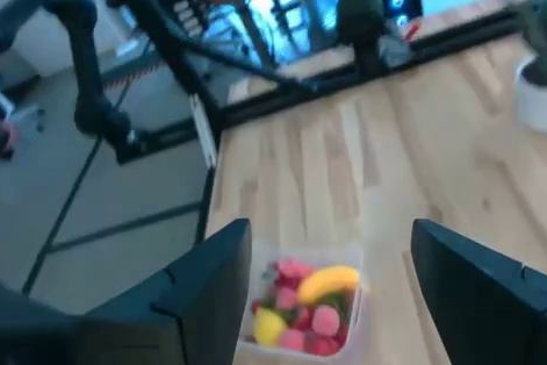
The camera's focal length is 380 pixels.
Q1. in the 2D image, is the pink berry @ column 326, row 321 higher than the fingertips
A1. No.

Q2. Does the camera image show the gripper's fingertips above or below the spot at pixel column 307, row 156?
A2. The gripper's fingertips appear below the spot at pixel column 307, row 156 in the camera image.

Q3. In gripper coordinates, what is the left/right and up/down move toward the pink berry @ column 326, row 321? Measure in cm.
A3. Move 1.1 centimeters to the right and 25.8 centimeters down.

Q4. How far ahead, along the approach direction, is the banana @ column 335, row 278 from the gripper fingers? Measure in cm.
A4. 30.8 centimeters or so.

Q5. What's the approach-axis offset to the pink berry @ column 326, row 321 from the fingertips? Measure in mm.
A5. 249 millimeters ahead.

